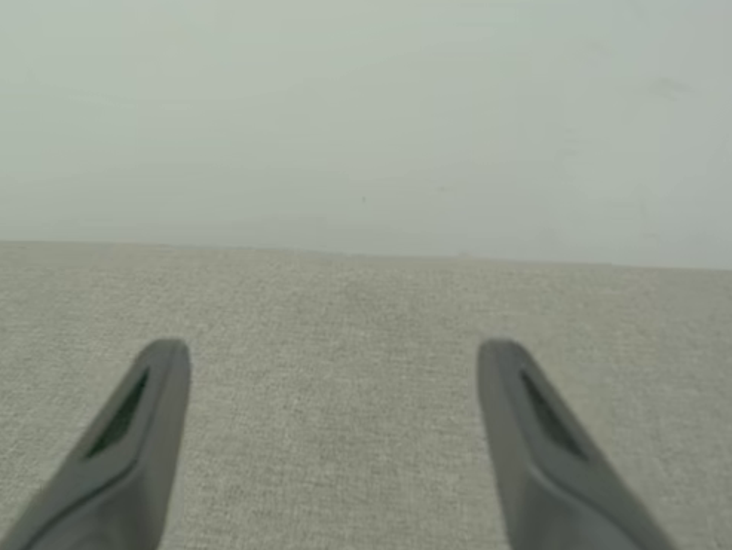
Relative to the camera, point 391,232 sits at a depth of 66.4 cm.
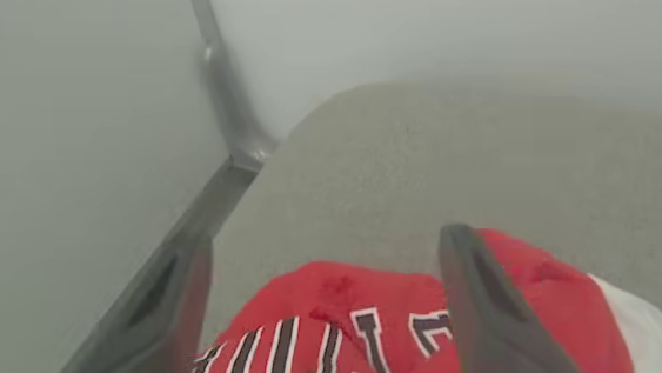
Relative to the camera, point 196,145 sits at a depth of 79.1 cm.
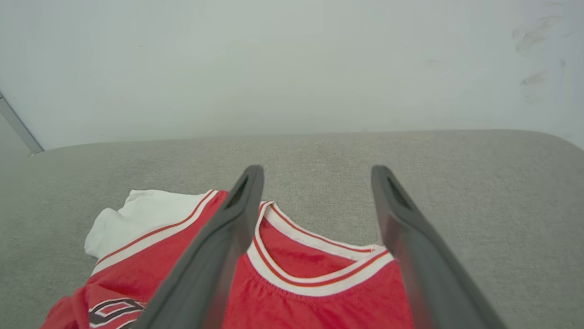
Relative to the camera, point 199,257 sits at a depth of 7.1 cm.
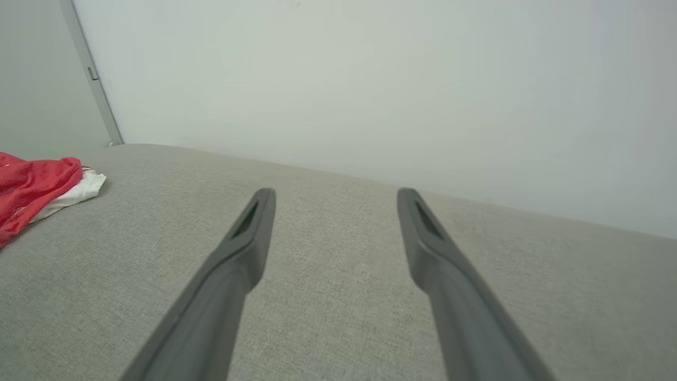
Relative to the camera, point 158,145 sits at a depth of 63.5 cm.
